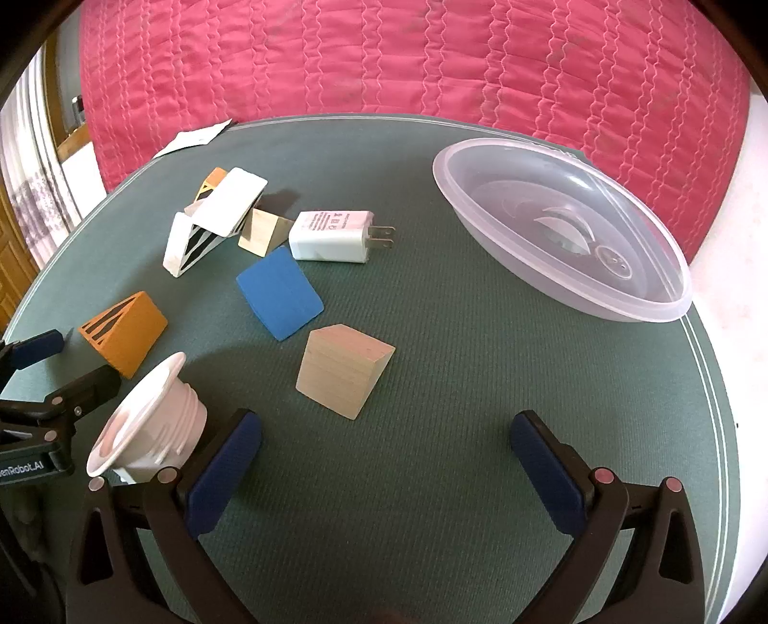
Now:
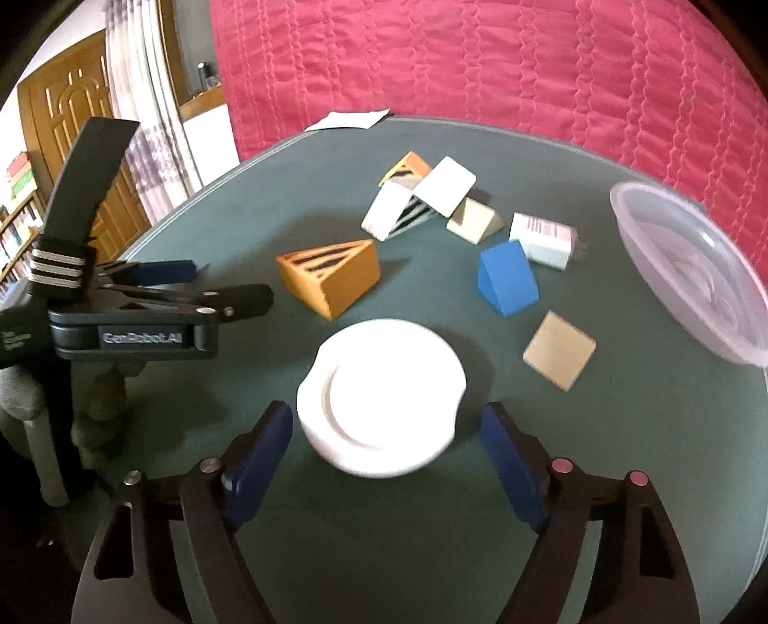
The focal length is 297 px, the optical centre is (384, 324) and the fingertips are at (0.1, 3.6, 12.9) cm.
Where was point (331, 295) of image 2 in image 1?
[116, 359]
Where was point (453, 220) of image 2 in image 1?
[243, 236]
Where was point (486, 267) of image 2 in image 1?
[242, 290]
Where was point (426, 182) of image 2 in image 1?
[207, 206]
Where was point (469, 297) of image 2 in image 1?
[247, 326]
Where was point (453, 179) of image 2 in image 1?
[238, 191]
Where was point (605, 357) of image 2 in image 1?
[419, 362]
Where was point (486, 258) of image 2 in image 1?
[242, 280]
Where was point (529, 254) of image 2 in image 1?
[316, 256]
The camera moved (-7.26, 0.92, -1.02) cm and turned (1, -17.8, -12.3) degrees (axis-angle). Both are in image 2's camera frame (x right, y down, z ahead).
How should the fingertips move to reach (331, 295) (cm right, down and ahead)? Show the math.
Same point in image 1: (116, 359)
Lens distortion: too large to triangulate
Depth ~ 15.4 cm
Right of the camera = (x - centre x) * depth / focal length = (331 - 384) * 15.4 / 297 = -2.7 cm
Down from the camera = (y - centre y) * depth / focal length = (295 - 324) * 15.4 / 297 = -1.5 cm
From the fingertips = (right, down, depth) - fingertips = (-2.7, -1.5, 15.4) - (0.1, 3.6, 12.9) = (-2.8, -5.1, 2.5) cm
Between the fingers? no
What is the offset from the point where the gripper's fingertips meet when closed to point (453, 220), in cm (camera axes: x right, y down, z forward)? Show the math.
Same point in image 1: (243, 236)
Lens distortion: too large to triangulate
Depth ~ 20.4 cm
Right of the camera ~ 5.1 cm
Down from the camera ~ -7.7 cm
From the fingertips = (right, down, depth) - fingertips = (5.1, -7.7, 20.4) - (0.1, 3.6, 12.9) = (5.0, -11.3, 7.5) cm
Between the fingers? no
